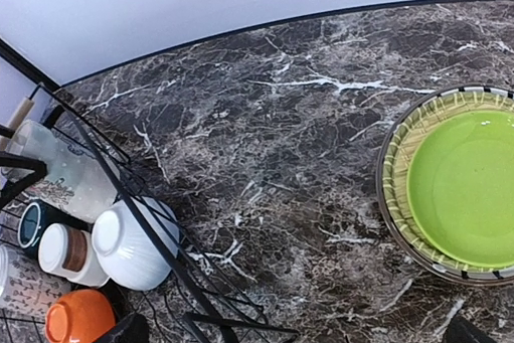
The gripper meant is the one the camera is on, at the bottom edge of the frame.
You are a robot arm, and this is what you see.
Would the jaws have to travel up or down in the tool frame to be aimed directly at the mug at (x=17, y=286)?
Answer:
down
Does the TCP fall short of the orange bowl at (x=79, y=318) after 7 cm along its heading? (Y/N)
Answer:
Y
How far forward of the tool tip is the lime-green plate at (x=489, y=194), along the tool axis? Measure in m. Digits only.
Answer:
0.170
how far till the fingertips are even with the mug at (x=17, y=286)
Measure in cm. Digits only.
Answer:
16.7
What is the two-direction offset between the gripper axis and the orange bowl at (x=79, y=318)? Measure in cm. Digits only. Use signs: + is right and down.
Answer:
[-26.3, 22.5]
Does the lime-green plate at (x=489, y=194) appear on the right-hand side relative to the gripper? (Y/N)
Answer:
Y
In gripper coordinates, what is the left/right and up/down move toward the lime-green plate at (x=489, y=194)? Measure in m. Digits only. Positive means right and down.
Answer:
[0.169, 0.051]
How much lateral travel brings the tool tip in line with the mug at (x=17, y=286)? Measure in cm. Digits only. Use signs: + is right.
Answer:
-36.6
